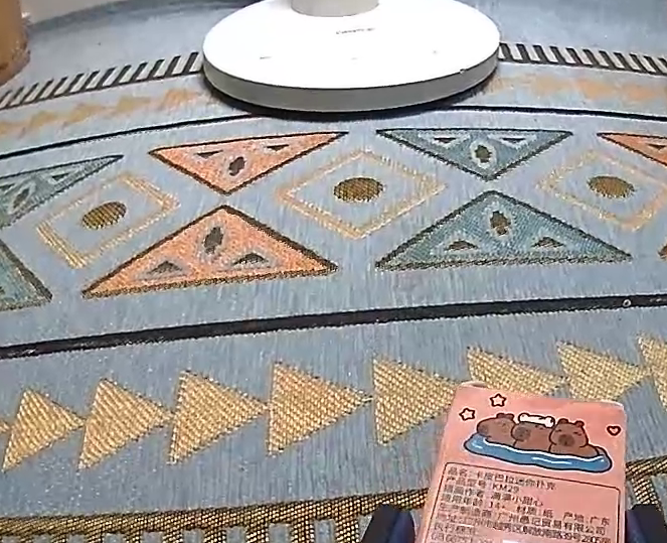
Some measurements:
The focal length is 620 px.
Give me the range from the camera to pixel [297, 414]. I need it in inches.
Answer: 6.2 in
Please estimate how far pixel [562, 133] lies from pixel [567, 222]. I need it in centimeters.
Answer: 6.9 cm
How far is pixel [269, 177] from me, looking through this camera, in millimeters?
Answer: 240 mm
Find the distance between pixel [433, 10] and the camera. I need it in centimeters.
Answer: 33.6 cm
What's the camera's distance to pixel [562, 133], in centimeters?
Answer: 26.1 cm
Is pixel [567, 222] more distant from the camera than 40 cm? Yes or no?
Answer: No
